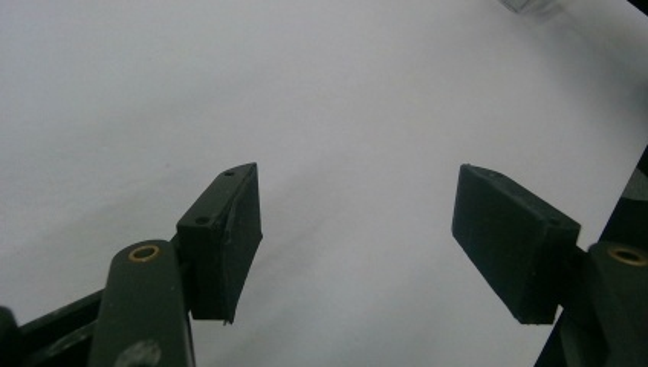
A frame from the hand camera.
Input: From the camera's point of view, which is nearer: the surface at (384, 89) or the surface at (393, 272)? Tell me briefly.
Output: the surface at (393, 272)
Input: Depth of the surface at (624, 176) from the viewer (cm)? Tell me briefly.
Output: About 26.1 cm from the camera.
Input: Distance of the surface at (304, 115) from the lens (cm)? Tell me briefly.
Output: 19.3 cm.
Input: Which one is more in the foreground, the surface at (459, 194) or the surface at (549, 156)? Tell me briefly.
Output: The surface at (459, 194), it seems.
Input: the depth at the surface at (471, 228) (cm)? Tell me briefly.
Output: 9.6 cm, roughly.
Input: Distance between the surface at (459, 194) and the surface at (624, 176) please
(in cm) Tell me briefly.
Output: My estimate is 24.7 cm.
